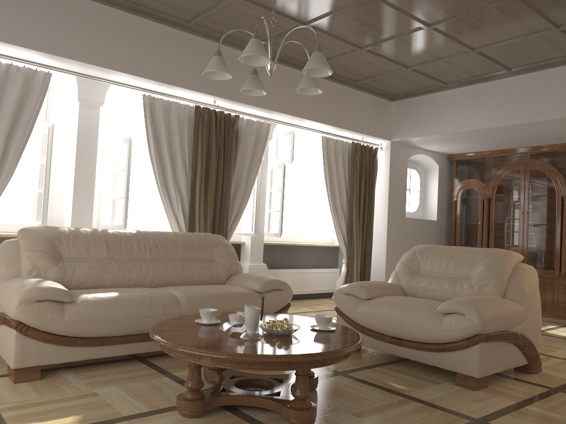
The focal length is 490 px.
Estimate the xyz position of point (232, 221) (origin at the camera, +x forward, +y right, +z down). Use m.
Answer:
(5.42, -0.55, 0.10)

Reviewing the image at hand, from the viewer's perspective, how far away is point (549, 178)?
21.7 ft

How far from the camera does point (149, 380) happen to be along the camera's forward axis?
298 cm

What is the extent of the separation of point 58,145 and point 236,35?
210 cm

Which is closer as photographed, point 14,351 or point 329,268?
point 14,351

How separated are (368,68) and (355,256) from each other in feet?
7.79

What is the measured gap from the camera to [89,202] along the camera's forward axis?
4.75 m

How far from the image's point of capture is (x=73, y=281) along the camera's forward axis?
347cm

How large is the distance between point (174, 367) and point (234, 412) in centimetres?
88

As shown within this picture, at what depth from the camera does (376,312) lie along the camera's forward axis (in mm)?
3691

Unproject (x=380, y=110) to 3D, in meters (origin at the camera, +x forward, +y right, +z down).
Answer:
(6.74, 1.34, -1.39)

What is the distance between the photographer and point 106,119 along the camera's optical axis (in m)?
5.32

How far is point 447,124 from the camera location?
6.21 metres

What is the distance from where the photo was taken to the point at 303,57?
5.46m

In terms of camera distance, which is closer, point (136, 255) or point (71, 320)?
point (71, 320)

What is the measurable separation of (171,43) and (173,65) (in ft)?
0.67

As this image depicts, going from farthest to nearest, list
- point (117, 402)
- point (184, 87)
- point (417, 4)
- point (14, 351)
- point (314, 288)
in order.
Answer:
point (314, 288) > point (184, 87) > point (417, 4) > point (14, 351) > point (117, 402)

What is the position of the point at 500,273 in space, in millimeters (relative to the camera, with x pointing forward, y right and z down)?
(3625, 1609, 452)

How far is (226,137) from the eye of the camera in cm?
527

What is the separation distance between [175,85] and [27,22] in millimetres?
1333

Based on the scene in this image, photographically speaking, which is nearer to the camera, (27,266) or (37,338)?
(37,338)

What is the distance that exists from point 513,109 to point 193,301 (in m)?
4.26

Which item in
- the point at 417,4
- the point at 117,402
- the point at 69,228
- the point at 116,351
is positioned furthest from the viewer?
the point at 417,4
